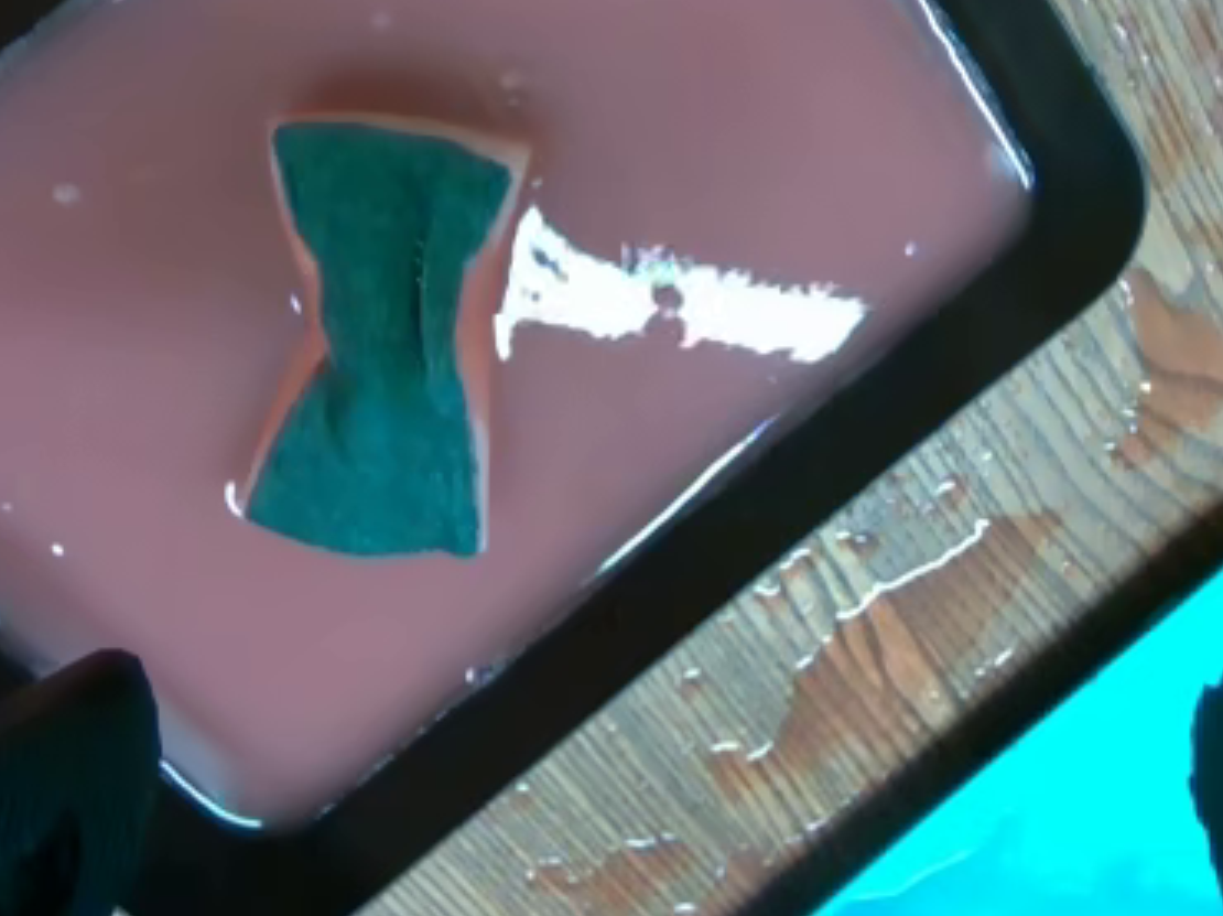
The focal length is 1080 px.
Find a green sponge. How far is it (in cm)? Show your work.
Location: (368, 474)
Edges: (357, 554), (395, 129)
Span in pixels = sqrt((395 - 357)^2 + (554 - 129)^2) = 427 px
Physical span: about 8.9 cm
Distance from the camera = focal length * physical span / span in pixels = 1080 * 8.9 / 427 = 22.5 cm
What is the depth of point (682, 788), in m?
0.293
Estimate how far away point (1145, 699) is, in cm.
32.0
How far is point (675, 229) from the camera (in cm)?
25.2
